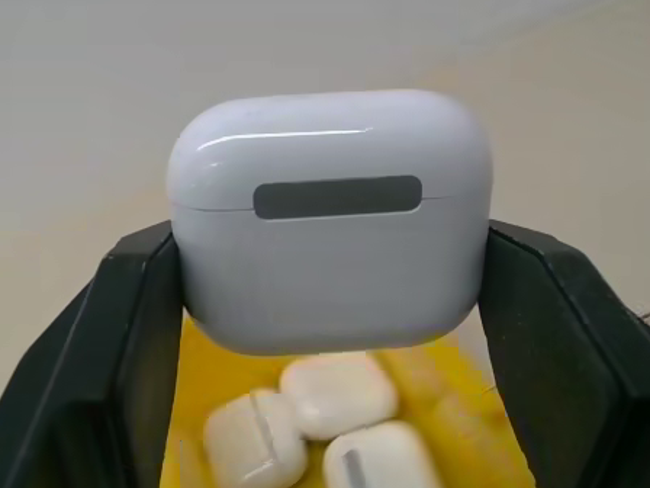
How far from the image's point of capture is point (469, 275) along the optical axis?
91 mm

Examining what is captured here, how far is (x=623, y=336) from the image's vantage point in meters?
0.07

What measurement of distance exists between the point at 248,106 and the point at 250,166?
10 millimetres

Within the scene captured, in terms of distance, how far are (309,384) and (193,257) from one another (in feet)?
0.59

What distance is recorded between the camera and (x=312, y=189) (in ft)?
0.26

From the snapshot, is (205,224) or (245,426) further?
(245,426)

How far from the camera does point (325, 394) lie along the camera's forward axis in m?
0.25

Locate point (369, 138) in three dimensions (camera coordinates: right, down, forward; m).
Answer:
(0.006, -0.015, 0.080)

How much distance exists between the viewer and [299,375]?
0.26 m

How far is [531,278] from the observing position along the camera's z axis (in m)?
0.08

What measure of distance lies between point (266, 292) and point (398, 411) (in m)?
0.18

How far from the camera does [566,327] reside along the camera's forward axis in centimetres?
7.0

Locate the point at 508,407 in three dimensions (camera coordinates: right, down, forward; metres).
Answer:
(0.026, 0.024, 0.086)

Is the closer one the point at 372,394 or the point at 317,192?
the point at 317,192

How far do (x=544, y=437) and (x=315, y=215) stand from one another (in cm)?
4.1

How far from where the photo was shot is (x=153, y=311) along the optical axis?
0.248 ft

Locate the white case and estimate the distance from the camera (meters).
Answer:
[330,220], 0.082 meters

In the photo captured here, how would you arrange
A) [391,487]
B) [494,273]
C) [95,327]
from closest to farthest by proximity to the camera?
1. [95,327]
2. [494,273]
3. [391,487]
